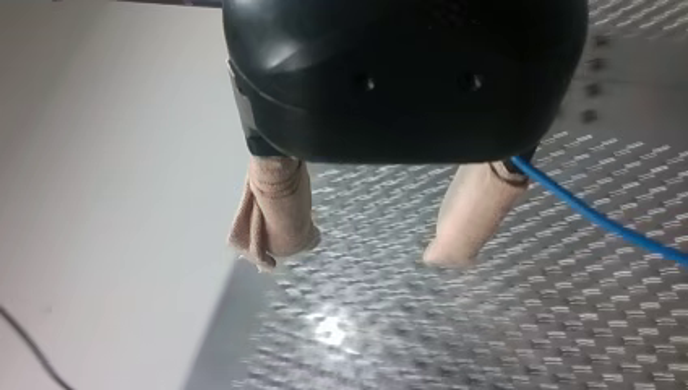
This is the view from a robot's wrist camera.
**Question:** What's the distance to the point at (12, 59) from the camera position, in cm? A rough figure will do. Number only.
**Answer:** 71

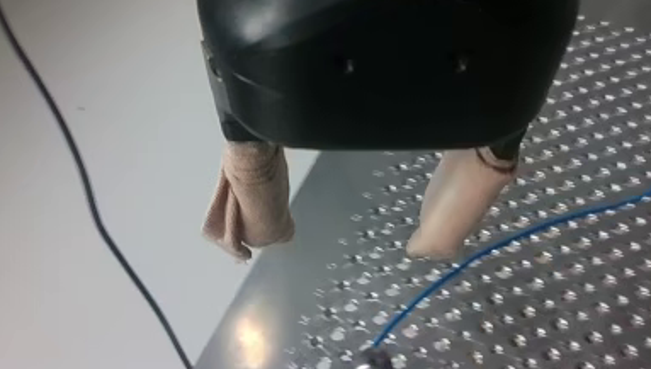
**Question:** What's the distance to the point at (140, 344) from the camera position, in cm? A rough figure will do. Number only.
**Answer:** 33

